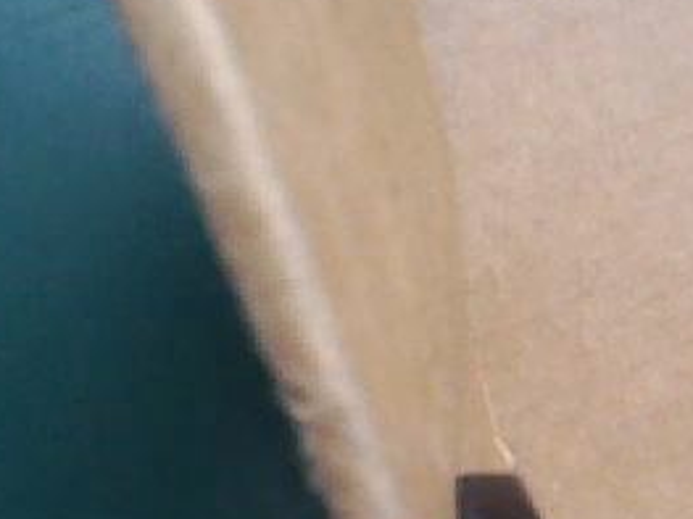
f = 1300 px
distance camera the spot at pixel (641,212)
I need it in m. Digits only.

0.212

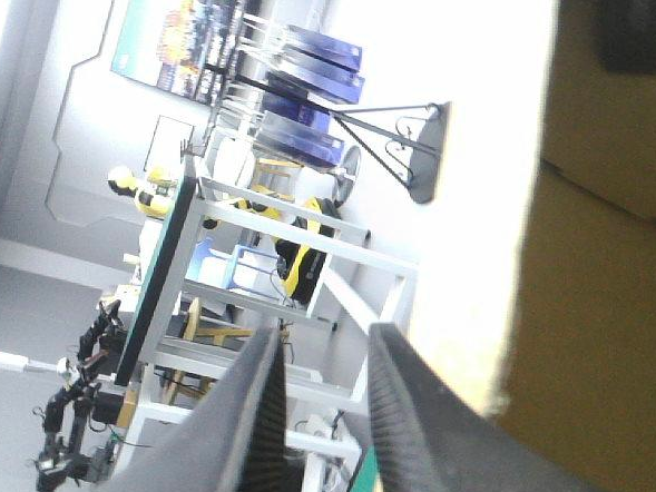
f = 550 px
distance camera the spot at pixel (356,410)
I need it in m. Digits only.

2.218

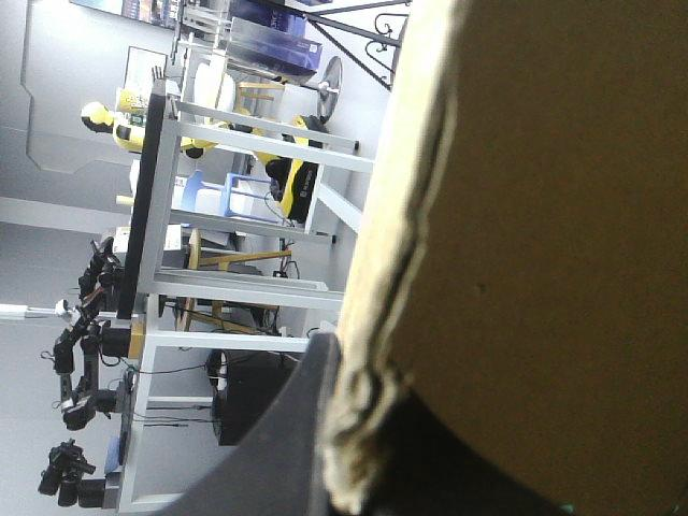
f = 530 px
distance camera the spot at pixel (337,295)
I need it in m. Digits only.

2.258

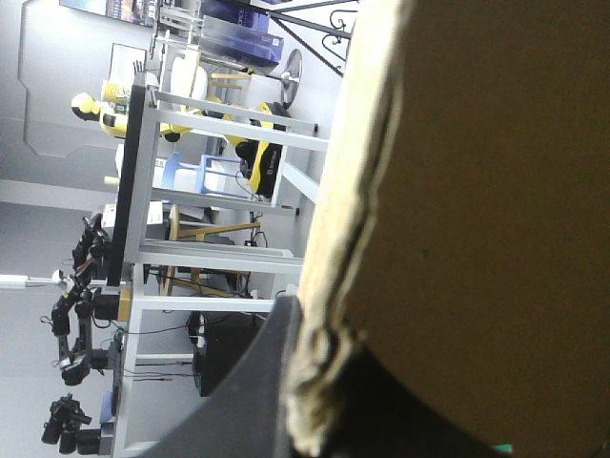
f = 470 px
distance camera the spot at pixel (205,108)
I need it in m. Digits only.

2.689

